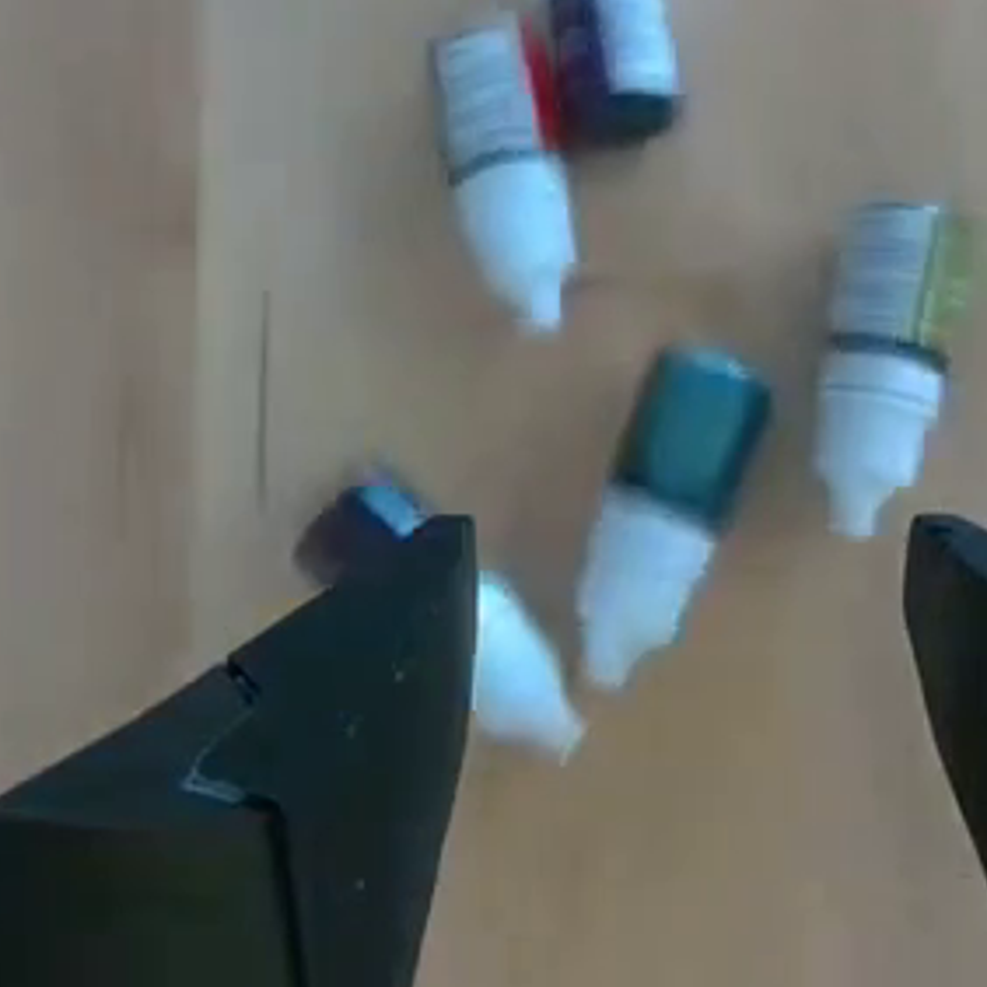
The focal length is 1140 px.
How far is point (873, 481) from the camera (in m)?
0.159
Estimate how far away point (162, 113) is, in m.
0.195
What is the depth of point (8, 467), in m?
0.184
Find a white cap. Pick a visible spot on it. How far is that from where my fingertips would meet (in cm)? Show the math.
Where the fingertips would meet: at (724, 581), depth ≈ 10.9 cm
White cap: at (652, 547), depth ≈ 15.7 cm
Ahead = object depth - fingertip depth = 15.7 - 10.9 = 4.8 cm
Right of the fingertips ≈ -0.5 cm
Down from the fingertips ≈ 0.4 cm
Total distance = √(ahead² + right² + down²) = √(4.8² + (-0.5)² + 0.4²) = 4.8 cm
